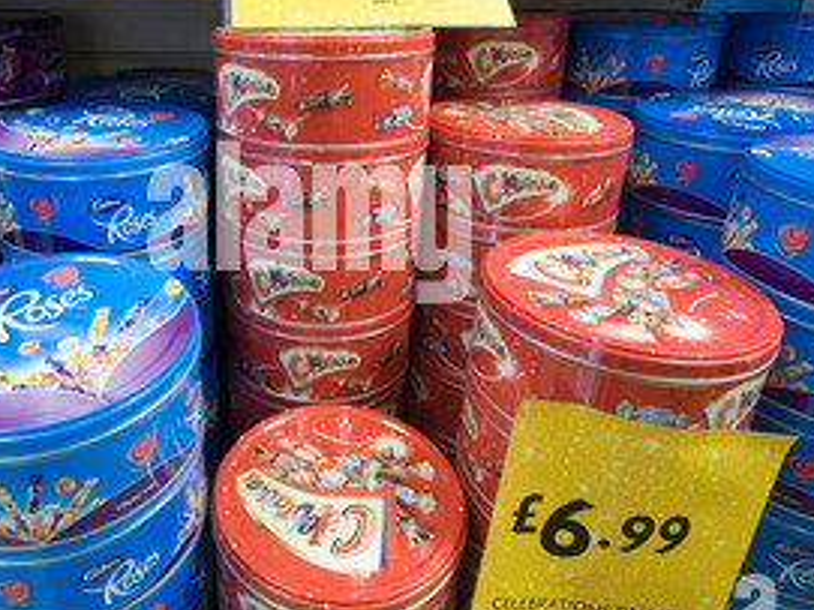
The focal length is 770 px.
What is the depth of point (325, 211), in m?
0.724
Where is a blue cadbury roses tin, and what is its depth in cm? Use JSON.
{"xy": [40, 398], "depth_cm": 51.3}
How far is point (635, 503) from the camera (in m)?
0.531
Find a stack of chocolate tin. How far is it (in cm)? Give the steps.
Location: (319, 211)
Edges: (310, 401), (328, 34)
Size in the image = sqrt((328 - 310)^2 + (401 - 34)^2) = 367 px
Actual size ≈ 34.9 cm
Distance = focal length * actual size / size in the image = 770 * 34.9 / 367 = 73.2 cm
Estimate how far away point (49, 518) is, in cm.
50.8
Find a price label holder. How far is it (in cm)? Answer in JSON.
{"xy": [614, 545], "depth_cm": 54.1}
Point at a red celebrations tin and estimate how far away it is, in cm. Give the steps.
Location: (611, 338)
Edges: (470, 347), (782, 329)
Size in the image = sqrt((782 - 470)^2 + (347 - 329)^2) = 313 px
Actual size ≈ 23.1 cm
Distance = focal length * actual size / size in the image = 770 * 23.1 / 313 = 56.8 cm
